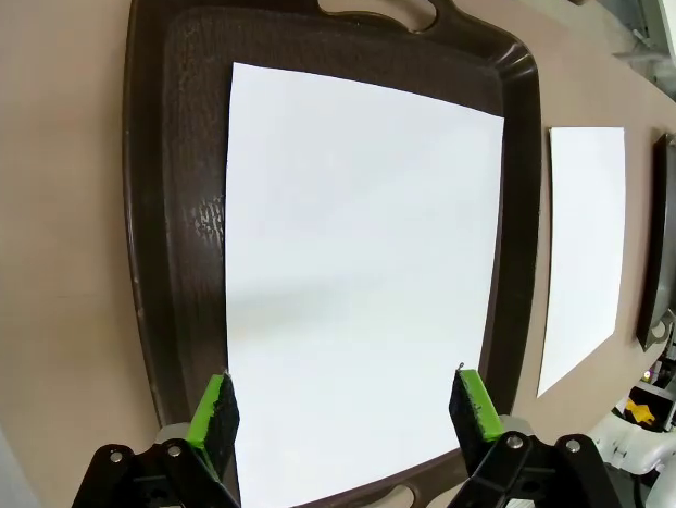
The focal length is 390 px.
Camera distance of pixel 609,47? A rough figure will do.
The camera is 81 inches from pixel 609,47.

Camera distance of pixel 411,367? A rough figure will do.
The camera is 11 inches from pixel 411,367.

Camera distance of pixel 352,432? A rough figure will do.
The camera is 11 inches from pixel 352,432.

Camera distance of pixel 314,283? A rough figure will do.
The camera is 9 inches from pixel 314,283.

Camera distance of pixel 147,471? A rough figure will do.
The camera is 3 inches from pixel 147,471.

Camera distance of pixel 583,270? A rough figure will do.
The camera is 16 inches from pixel 583,270.

